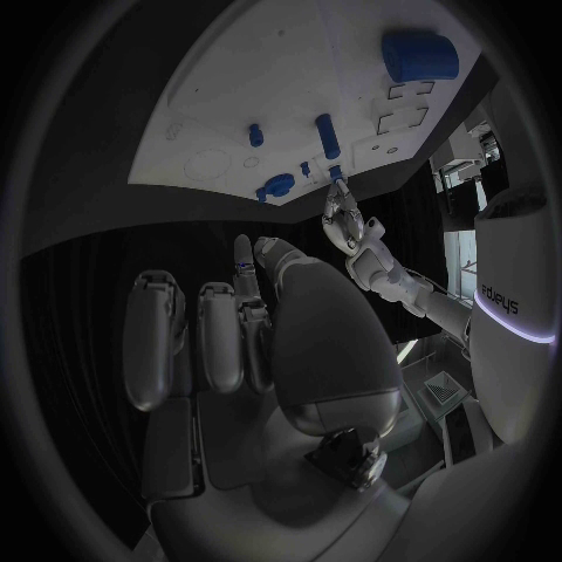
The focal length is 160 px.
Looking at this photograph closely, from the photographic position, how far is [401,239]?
1135 millimetres

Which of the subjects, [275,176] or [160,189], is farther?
[275,176]

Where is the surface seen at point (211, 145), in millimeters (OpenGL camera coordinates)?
(-71, 118, -140)

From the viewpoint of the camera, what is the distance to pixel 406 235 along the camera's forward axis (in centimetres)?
110.1

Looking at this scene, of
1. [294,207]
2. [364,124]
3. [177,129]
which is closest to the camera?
[177,129]

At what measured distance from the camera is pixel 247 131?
0.410ft

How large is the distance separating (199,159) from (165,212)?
137 millimetres

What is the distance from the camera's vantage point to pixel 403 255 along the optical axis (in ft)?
3.79

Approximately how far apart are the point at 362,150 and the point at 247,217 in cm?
34.7

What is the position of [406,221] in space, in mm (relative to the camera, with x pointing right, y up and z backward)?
(1152, 411, -1075)

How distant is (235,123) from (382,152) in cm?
27.6

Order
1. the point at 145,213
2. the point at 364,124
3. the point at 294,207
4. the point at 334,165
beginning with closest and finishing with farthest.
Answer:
the point at 364,124, the point at 145,213, the point at 334,165, the point at 294,207

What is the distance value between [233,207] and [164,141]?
255 mm

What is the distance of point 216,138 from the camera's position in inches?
5.25

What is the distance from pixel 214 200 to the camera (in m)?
0.28

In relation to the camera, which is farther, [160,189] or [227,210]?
[227,210]

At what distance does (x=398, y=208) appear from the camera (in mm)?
1081

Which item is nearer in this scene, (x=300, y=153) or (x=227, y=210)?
(x=300, y=153)

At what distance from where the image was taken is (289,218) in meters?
0.67

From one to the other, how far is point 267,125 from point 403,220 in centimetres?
151.3

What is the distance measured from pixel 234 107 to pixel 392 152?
30.8 cm

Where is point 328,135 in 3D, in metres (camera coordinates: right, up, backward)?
(0.051, 0.114, -0.126)

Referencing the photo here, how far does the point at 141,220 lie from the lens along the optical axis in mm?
212
